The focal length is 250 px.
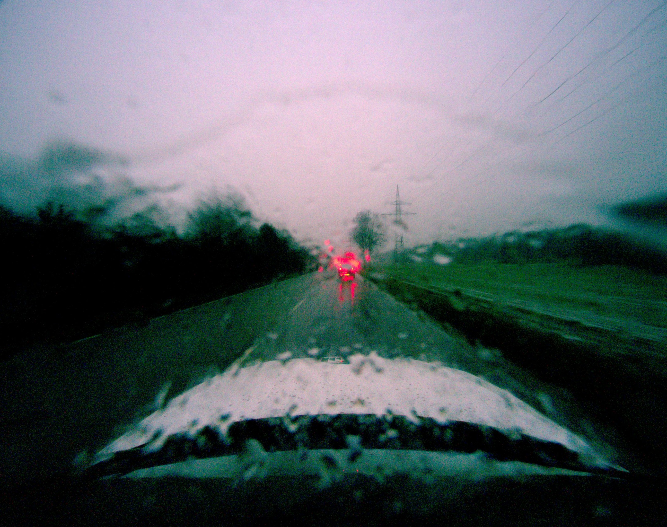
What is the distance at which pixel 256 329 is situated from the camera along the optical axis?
6.05 metres

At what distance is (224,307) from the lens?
362 inches

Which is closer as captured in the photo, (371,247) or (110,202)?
(110,202)

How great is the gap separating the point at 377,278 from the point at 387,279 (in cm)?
260

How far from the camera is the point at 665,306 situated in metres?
15.8

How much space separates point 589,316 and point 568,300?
6.02m

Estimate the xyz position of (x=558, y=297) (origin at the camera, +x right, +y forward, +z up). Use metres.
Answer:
(17.68, 20.06, -2.79)

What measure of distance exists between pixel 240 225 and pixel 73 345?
2222cm

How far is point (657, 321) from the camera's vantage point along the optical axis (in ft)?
39.4

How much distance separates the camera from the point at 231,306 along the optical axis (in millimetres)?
9458

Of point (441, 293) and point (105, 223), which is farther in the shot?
point (441, 293)

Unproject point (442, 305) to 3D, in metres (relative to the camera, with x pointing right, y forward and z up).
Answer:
(3.59, 8.58, -1.49)

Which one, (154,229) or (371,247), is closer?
(154,229)

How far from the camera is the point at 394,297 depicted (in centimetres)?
1141

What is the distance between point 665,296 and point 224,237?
36.5 m

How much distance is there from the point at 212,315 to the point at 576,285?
120 feet

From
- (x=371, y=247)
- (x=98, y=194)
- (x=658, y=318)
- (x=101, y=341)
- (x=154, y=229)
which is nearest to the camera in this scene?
(x=101, y=341)

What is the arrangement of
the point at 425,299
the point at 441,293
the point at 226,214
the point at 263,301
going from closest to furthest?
the point at 425,299
the point at 263,301
the point at 441,293
the point at 226,214

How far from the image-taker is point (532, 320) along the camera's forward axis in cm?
1166

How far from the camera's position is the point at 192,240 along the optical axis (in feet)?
66.3

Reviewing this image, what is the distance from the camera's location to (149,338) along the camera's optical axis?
5.32 metres

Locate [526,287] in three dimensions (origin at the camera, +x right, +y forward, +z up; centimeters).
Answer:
(2105, 2792, -276)

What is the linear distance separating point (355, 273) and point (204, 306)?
1500cm
